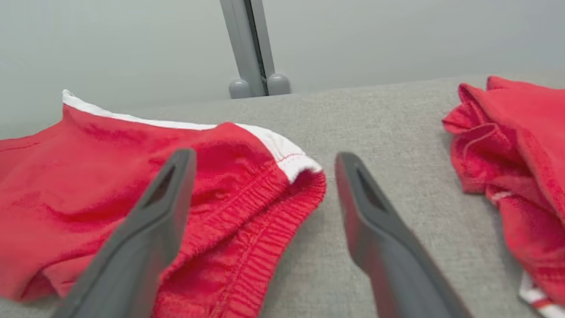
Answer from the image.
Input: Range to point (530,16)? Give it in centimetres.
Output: 51.9 centimetres
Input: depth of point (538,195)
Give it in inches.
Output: 6.5 inches
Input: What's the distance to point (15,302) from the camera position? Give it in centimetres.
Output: 18.8 centimetres
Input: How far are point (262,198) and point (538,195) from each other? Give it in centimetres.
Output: 12.6 centimetres
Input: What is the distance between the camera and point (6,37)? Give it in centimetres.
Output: 62.6 centimetres
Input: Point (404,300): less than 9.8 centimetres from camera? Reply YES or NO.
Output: YES
